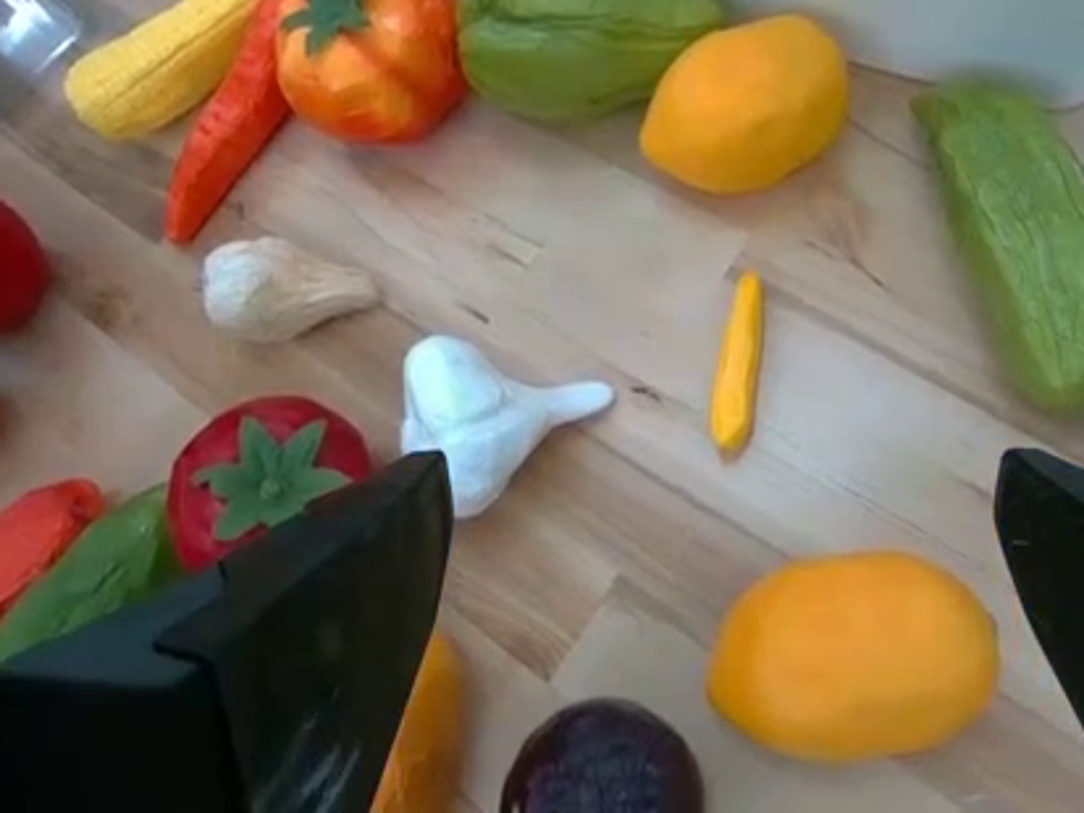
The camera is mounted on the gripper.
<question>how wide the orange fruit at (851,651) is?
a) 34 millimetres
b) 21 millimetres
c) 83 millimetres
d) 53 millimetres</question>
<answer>d) 53 millimetres</answer>
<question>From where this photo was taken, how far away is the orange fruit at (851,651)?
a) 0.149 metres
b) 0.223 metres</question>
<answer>b) 0.223 metres</answer>
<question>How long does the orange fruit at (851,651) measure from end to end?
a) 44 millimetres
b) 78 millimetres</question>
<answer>b) 78 millimetres</answer>
